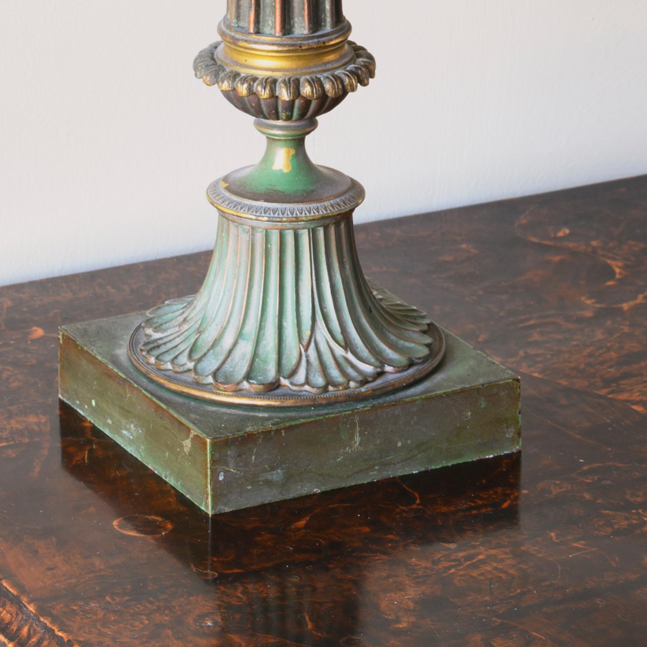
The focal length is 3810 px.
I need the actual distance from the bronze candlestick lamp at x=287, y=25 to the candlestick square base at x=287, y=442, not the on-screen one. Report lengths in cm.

12.0 centimetres

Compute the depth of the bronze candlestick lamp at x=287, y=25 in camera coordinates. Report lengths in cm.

109.4 centimetres

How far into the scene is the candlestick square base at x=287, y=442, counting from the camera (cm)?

109.2 centimetres

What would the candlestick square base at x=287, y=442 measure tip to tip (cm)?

13.3 centimetres

